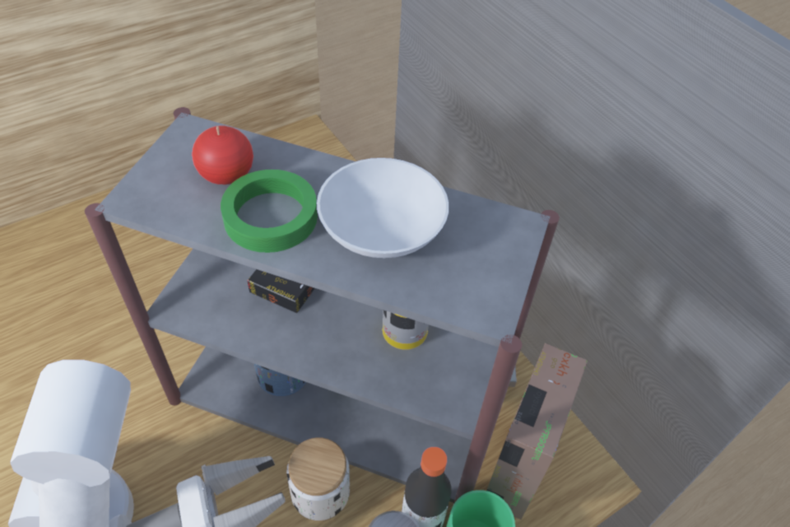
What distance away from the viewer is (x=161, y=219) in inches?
30.35

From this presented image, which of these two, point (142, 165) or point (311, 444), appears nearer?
point (142, 165)

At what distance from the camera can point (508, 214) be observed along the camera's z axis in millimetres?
797

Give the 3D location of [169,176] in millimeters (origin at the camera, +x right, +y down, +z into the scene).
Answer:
(-264, -102, 814)

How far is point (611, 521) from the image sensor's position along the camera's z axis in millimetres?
1656

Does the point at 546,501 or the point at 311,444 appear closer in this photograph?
the point at 311,444

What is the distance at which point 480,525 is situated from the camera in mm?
1007

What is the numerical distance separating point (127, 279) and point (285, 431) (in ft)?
1.184

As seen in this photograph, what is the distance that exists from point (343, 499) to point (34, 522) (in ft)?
1.295

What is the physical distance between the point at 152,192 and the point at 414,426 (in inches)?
21.41

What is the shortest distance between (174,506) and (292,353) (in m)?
0.238

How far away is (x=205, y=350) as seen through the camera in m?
1.164

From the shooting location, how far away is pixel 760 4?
3332mm

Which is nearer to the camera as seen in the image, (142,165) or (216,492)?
(142,165)

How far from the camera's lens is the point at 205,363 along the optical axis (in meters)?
1.148

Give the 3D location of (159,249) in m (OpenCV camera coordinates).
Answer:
(-0.445, -0.026, 1.313)

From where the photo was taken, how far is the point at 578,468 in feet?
3.520
